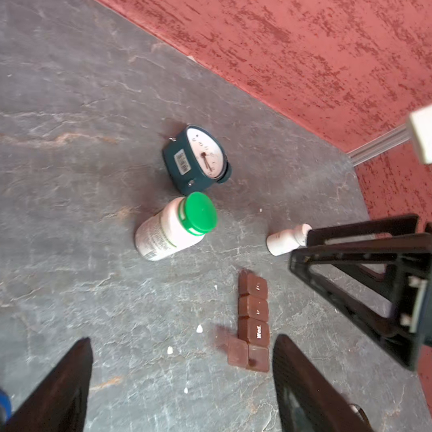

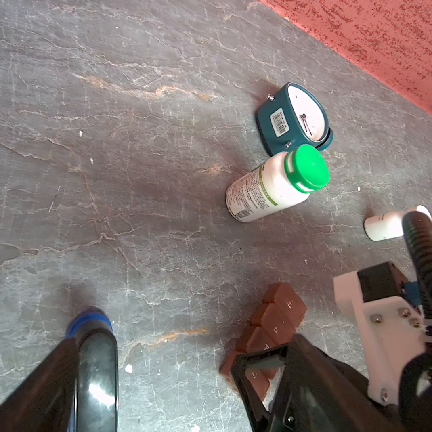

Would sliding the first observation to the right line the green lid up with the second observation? yes
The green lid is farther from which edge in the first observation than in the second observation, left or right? right
